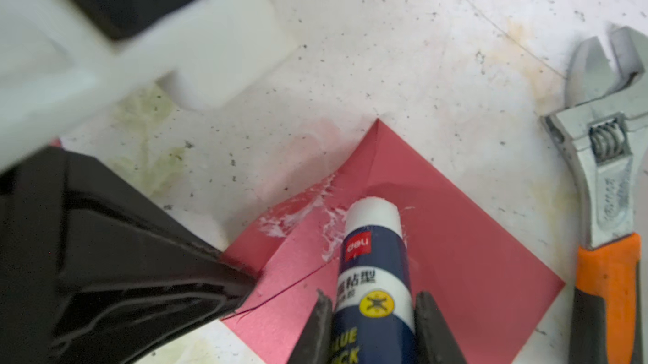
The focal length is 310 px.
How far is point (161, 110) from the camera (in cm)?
14.8
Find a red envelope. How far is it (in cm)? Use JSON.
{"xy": [494, 288], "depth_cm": 13.9}
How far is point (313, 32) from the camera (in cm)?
14.8
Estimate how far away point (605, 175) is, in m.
0.132
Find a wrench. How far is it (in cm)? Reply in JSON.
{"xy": [619, 105], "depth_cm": 13.0}
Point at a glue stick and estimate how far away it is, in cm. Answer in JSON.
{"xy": [372, 359], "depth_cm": 7.1}
